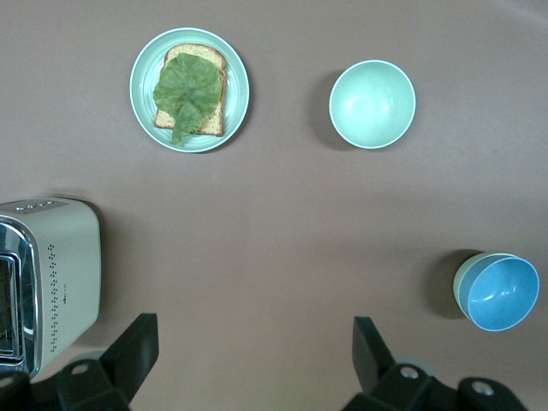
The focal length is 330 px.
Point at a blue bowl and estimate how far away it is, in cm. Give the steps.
Position in the image: (497, 284)
Endpoints: (496, 253), (496, 330)
Apparent size = 330 - 253 = 77 px
True size ≈ 13.5 cm
Distance = focal length · true size / apparent size = 330 · 13.5 / 77 = 57.9 cm
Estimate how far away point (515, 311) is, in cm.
57.1
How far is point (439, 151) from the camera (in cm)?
58.0
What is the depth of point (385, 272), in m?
0.617
